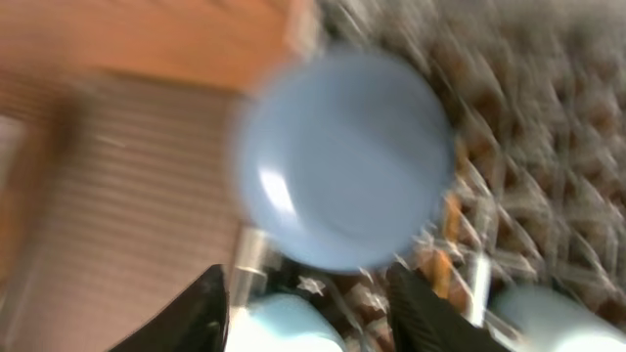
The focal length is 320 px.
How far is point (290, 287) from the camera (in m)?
0.317
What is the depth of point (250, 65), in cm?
41.1
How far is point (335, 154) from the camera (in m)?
0.233
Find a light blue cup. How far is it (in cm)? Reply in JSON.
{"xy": [344, 162], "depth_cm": 23.6}
